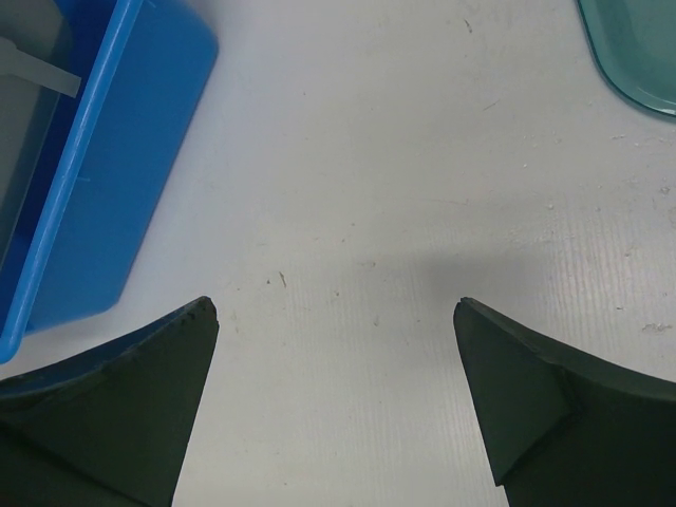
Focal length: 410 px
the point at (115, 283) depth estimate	44.5 cm
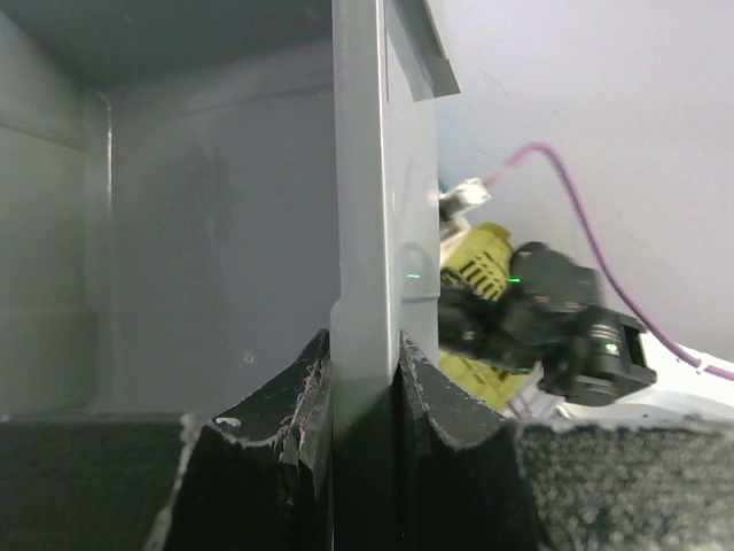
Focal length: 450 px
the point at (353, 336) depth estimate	10.9 cm
